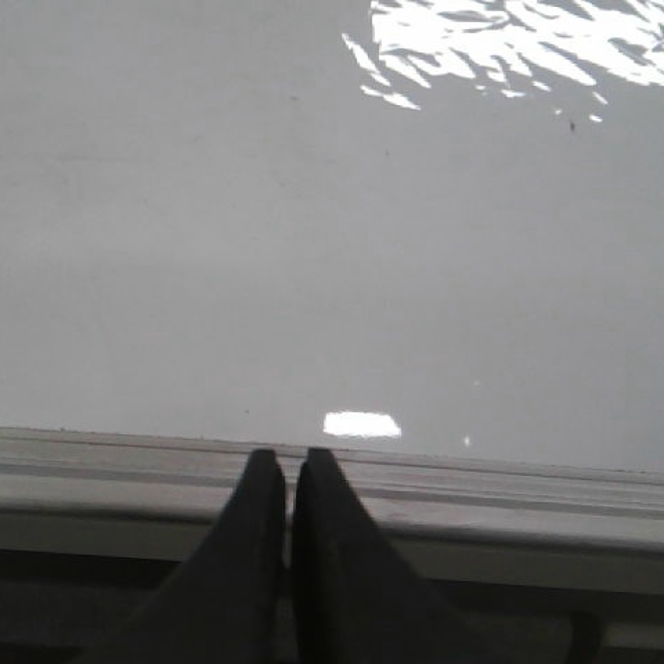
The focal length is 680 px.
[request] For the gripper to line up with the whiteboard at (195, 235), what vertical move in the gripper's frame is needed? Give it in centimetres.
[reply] 2.2 cm up
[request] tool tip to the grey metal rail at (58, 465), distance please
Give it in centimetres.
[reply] 8.1 cm
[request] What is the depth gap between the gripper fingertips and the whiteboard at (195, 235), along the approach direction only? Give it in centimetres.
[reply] 9.1 cm
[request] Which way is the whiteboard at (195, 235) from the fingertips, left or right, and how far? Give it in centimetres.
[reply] 2.6 cm left
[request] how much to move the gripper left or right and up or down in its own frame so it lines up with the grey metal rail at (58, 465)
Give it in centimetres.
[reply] 5.8 cm left, 2.6 cm down
